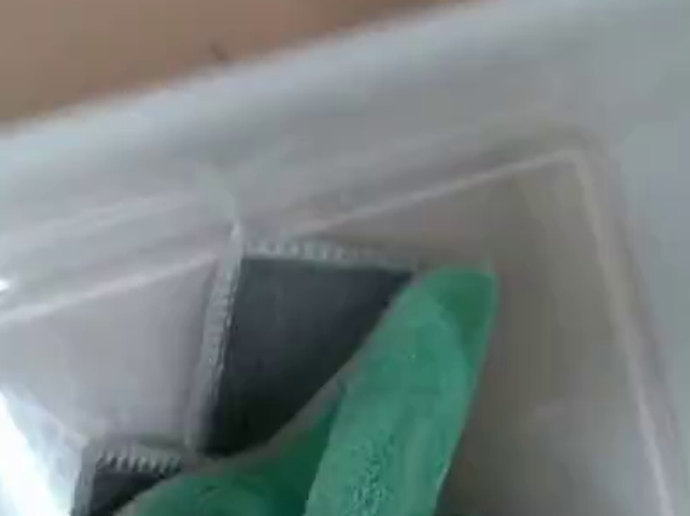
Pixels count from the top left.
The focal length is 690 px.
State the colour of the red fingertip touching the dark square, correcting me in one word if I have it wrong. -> Green
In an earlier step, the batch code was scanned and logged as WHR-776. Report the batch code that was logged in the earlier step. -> Batch code WHR-776
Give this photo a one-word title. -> Grasping
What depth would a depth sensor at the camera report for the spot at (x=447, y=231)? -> 0.174 m from the camera.
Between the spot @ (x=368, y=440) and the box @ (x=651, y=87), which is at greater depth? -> The box is deeper.
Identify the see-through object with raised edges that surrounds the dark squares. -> It is a clear plastic tray.
